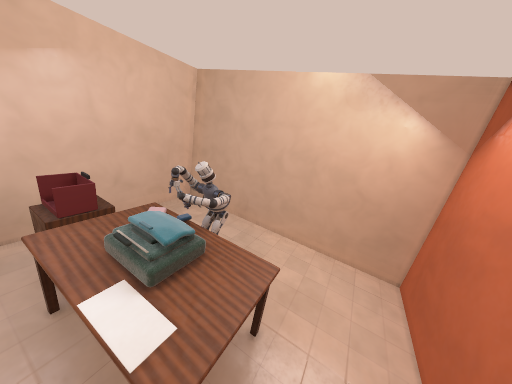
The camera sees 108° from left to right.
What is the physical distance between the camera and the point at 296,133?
9.289 ft

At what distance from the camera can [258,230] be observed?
3.355 m

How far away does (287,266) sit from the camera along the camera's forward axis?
258.2 cm

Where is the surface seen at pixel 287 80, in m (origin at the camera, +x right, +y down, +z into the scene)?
(0.461, -1.633, 2.742)

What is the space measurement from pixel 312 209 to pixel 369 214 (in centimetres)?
76.8

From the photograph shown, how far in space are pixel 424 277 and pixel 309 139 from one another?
212.3cm

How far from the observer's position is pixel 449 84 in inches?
76.73

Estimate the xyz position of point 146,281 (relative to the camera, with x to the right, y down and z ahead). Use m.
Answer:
(-0.631, 0.516, 1.079)

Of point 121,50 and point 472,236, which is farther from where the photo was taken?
point 121,50

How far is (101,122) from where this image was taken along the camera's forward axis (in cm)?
251.9

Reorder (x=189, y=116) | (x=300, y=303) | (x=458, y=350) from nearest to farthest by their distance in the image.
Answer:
(x=458, y=350)
(x=300, y=303)
(x=189, y=116)

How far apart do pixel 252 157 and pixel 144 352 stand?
283.6 cm

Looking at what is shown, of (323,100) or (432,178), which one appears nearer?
(432,178)

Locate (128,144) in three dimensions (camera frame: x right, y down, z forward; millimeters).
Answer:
(-1966, -732, 2886)

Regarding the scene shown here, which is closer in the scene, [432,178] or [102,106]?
[432,178]

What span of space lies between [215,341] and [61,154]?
2831 millimetres

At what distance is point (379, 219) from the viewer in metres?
2.514

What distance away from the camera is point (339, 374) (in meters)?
1.485

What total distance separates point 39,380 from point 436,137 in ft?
12.854

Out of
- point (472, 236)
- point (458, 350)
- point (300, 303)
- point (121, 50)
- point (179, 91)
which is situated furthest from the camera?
point (179, 91)

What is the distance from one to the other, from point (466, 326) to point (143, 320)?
2.073 m

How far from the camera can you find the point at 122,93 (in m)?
2.621

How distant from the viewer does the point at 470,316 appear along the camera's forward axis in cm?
129.4
